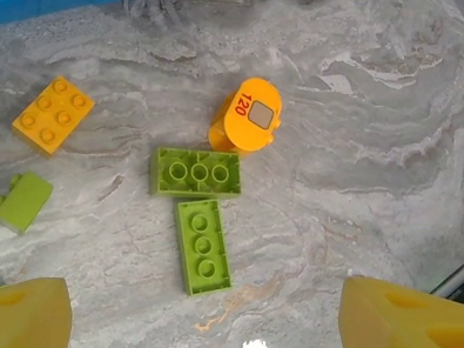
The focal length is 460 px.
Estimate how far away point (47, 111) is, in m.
0.31
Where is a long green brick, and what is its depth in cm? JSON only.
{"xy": [202, 247], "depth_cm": 33.0}
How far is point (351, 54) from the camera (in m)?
0.45
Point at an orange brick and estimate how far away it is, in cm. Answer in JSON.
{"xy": [54, 114], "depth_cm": 30.7}
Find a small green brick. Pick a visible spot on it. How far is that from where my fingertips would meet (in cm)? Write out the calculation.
Where the fingertips would meet: at (204, 303), depth ≈ 9.3 cm
Small green brick: at (24, 201), depth ≈ 27.2 cm
Ahead = object depth − fingertip depth = 27.2 − 9.3 = 17.9 cm
Right of the fingertips ≈ -10.4 cm
Down from the fingertips ≈ 0.7 cm
Straight-line distance = √(ahead² + right² + down²) = √(17.9² + (-10.4)² + 0.7²) = 20.7 cm
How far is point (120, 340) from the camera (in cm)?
29.8
